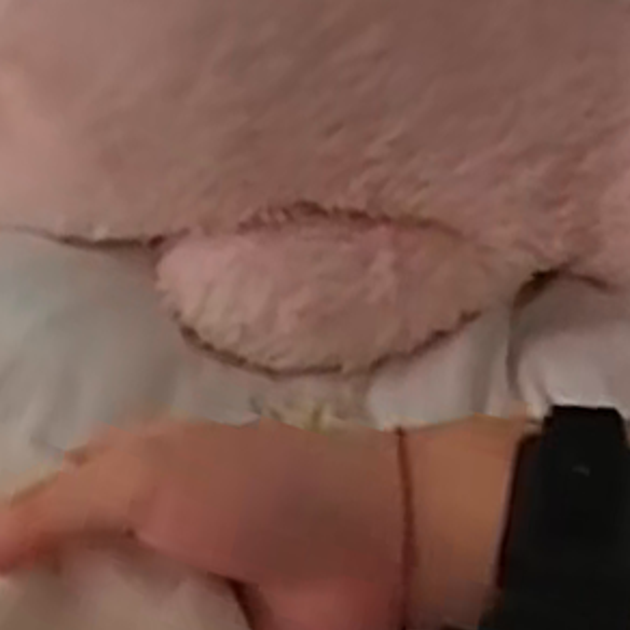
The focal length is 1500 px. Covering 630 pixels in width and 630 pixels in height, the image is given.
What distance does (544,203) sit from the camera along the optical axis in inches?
32.56

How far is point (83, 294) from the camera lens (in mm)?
801

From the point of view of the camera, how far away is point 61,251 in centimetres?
80.9

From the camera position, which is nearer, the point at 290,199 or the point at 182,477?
the point at 182,477

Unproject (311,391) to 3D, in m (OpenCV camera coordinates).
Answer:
(-0.002, 0.042, 0.819)

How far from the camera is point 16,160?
776 mm

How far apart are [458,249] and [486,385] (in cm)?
7.7

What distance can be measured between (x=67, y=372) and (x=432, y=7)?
26.6 centimetres

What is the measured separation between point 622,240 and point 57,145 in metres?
0.317

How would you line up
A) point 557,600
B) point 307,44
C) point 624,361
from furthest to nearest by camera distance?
point 624,361
point 307,44
point 557,600

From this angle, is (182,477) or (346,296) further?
(346,296)

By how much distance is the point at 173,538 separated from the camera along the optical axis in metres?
0.375

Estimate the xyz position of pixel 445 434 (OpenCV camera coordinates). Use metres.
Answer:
(0.034, 0.031, 0.391)

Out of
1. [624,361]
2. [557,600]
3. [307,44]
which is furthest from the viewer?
[624,361]

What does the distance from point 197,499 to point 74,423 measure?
40.6cm

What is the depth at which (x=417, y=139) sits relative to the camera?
2.602 feet

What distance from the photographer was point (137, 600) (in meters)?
0.377

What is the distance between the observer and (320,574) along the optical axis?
15.19 inches

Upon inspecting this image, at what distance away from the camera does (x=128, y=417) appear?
782 mm

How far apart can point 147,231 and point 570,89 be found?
9.60 inches

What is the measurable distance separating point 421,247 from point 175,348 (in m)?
0.145

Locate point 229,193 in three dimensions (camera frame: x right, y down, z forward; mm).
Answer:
(-45, -64, 796)
